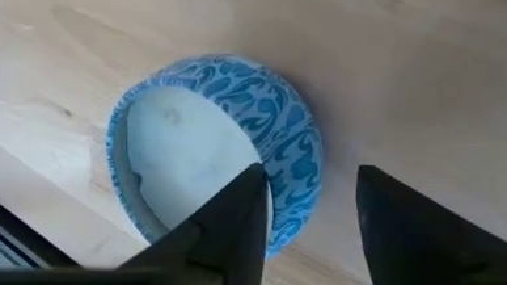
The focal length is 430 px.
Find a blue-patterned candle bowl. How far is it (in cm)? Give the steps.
Pixel: (178, 153)
Opposite edges: (106, 138), (321, 164)
Apparent size = sqrt((321 - 106)**2 + (164 - 138)**2) = 217 px
Physical size ~ 6.7 cm
Distance = focal length * physical size / apparent size = 430 * 6.7 / 217 = 13.3 cm
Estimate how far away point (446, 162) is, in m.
0.12
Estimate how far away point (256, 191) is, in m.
0.09
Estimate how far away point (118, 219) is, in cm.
19.9
